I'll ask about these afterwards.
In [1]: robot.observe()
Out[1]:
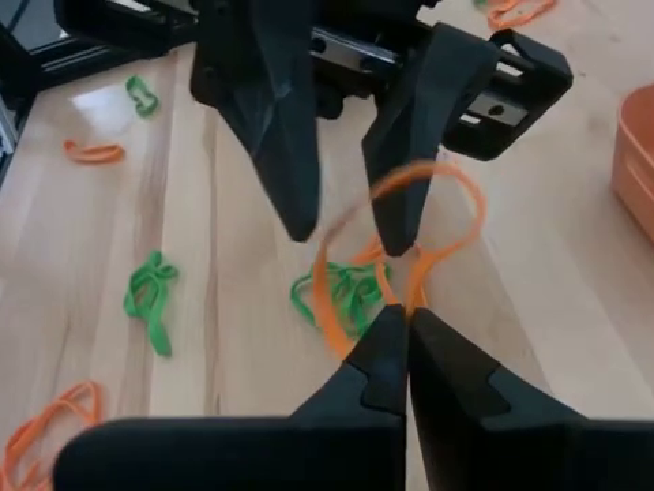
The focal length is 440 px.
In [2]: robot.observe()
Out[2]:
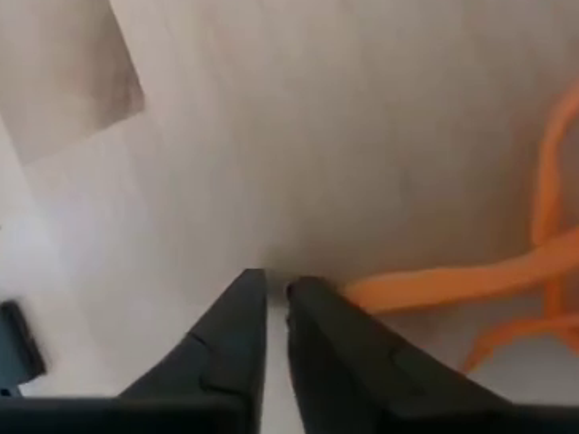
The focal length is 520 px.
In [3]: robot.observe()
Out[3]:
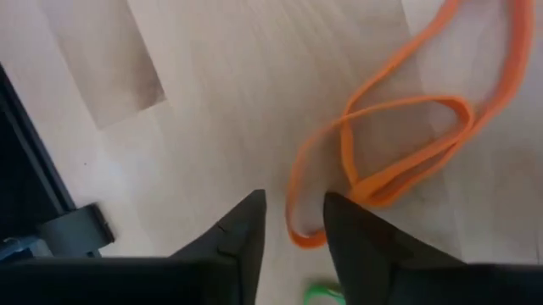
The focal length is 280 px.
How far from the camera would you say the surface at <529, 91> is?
7 cm
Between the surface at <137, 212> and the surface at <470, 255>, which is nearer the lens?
the surface at <470, 255>
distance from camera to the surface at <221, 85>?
10 cm
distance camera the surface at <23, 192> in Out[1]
46 cm
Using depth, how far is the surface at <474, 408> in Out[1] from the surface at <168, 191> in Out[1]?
38 cm
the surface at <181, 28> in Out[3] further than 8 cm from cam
yep
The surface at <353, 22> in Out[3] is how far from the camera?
8 cm
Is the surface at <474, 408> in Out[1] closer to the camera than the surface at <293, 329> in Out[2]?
yep
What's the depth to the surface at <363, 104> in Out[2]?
7 cm
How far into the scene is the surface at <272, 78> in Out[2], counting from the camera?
7 cm
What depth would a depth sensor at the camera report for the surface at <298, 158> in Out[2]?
8 cm
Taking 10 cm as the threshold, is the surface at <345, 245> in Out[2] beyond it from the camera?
nope
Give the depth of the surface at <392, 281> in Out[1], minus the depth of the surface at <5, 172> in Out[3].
13 cm
